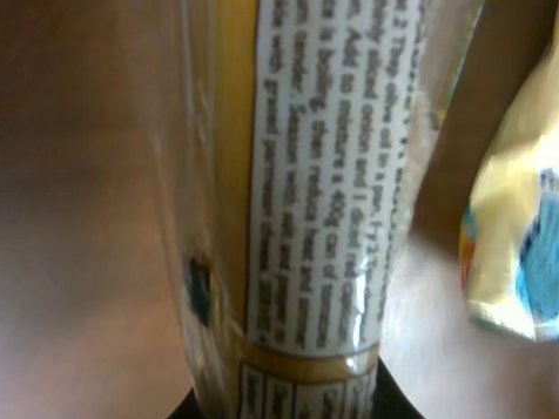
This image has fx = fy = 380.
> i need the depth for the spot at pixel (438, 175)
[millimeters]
Roughly 211 millimeters from the viewpoint.
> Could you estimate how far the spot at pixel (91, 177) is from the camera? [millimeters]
167 millimeters from the camera.
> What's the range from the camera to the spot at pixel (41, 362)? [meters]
Estimated at 0.187 meters.
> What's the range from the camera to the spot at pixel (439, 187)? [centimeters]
Depth: 21.3 centimeters.
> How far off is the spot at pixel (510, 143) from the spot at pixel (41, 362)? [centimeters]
approx 26.2 centimeters
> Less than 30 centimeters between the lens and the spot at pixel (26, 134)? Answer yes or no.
Yes.
